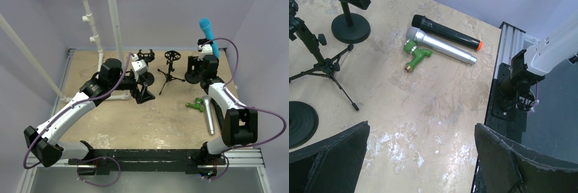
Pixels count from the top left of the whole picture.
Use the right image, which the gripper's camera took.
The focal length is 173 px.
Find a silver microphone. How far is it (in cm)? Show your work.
Position in the image: (441, 46)
Opposite edges: (407, 31), (476, 60)
Apparent size = √((476 − 407)² + (60 − 31)²) = 75 px
Real size ≈ 23.3 cm
Depth = focal length × real size ÷ apparent size = 173 × 23.3 ÷ 75 = 53.7 cm
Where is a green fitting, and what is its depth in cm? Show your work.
Position in the image: (416, 54)
Opposite edges: (405, 44), (419, 62)
Apparent size = √((419 − 405)² + (62 − 44)²) = 23 px
Real size ≈ 6.7 cm
Depth = focal length × real size ÷ apparent size = 173 × 6.7 ÷ 23 = 50.4 cm
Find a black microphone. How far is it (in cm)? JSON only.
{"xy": [445, 32], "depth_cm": 56.0}
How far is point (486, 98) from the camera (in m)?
0.53
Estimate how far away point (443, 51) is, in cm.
54.3
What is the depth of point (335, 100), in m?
0.43
